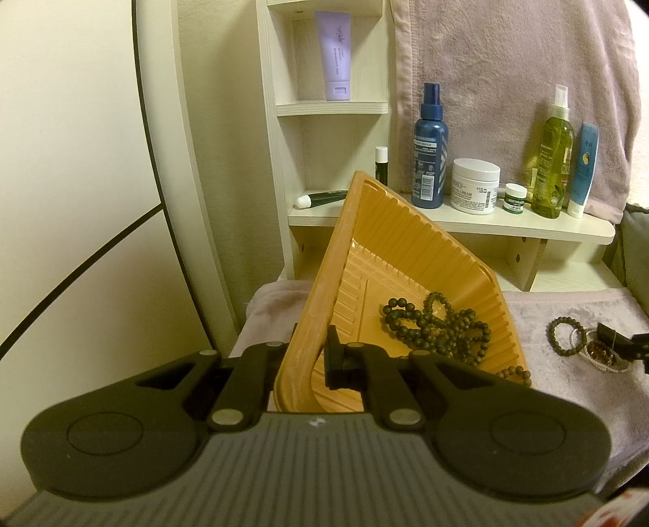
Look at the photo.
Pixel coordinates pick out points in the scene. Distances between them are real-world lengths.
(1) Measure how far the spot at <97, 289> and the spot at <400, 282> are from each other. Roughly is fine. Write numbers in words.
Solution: thirty-six centimetres
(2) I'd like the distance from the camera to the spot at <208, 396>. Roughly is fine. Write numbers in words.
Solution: seven centimetres
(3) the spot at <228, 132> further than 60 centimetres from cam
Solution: no
